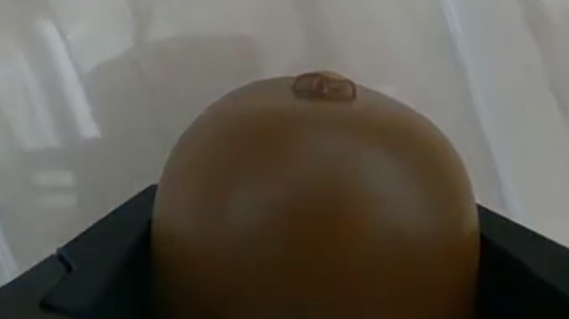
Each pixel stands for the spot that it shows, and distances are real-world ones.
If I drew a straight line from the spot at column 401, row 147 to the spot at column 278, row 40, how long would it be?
2.2 inches.
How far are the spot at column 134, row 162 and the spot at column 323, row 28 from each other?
2.1 inches.
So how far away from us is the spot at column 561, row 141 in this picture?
5.4 inches.
